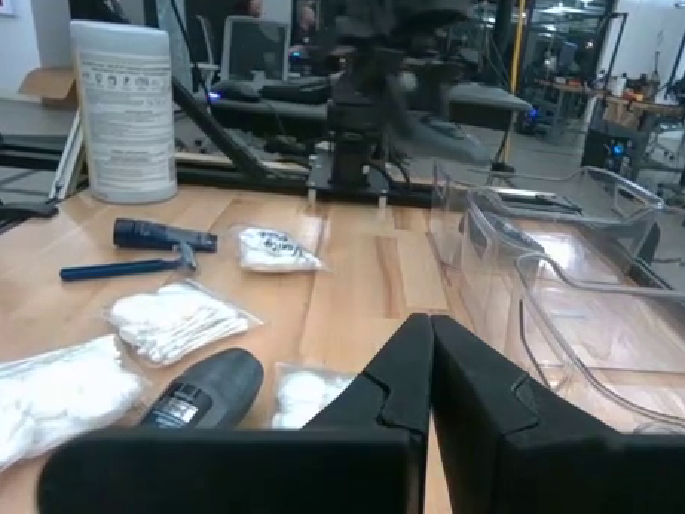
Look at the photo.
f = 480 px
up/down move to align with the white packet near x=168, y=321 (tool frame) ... down: 4.8 inches
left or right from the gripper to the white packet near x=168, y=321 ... left
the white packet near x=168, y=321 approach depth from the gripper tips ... 8.8 inches
